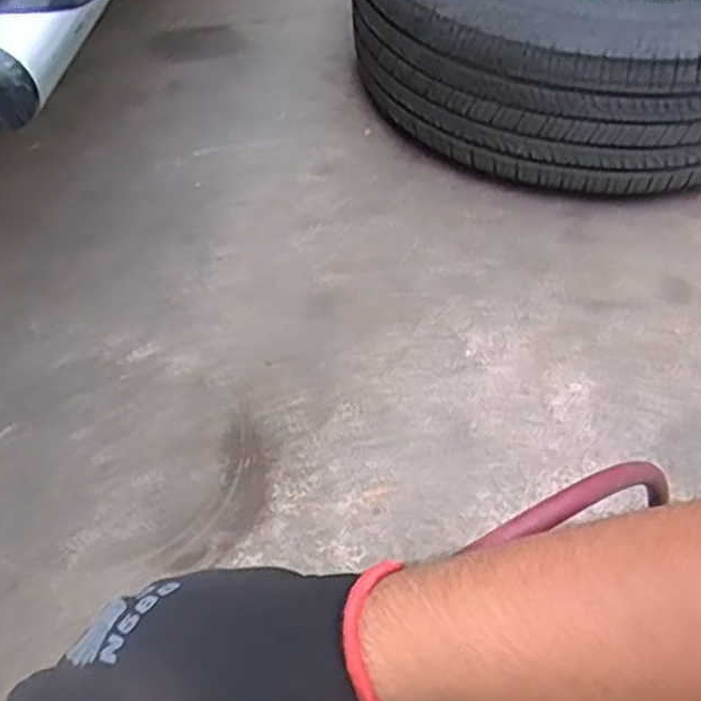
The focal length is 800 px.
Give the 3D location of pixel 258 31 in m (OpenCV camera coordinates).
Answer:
(-0.159, -0.559, 1.455)

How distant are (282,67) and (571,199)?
0.567 meters

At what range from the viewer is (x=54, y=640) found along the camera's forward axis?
0.776m

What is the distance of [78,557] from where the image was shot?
827 mm

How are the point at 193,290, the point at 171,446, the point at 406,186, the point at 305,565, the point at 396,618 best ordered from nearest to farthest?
the point at 396,618 → the point at 305,565 → the point at 171,446 → the point at 193,290 → the point at 406,186

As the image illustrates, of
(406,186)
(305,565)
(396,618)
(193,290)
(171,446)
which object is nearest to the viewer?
(396,618)

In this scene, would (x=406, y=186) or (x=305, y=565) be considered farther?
(x=406, y=186)

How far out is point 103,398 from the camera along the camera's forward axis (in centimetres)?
95.5

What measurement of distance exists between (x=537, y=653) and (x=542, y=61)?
2.885ft

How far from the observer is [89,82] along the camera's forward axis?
52.10 inches

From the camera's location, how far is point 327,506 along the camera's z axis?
0.856m

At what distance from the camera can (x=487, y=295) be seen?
3.395 feet

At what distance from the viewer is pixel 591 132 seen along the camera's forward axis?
103.0 cm

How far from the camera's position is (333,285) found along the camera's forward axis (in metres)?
1.056

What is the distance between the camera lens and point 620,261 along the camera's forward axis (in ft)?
3.445

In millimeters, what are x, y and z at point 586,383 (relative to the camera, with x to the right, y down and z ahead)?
(280, 40, 936)

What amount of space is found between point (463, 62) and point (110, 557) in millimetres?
733

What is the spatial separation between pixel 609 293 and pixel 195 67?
0.805 meters

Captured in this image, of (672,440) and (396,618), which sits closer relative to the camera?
(396,618)

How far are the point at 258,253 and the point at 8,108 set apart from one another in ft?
1.632

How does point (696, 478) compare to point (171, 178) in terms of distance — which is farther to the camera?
point (171, 178)

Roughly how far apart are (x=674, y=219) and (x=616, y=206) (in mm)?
80

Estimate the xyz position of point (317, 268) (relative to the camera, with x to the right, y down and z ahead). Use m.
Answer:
(-0.042, -0.107, 1.079)
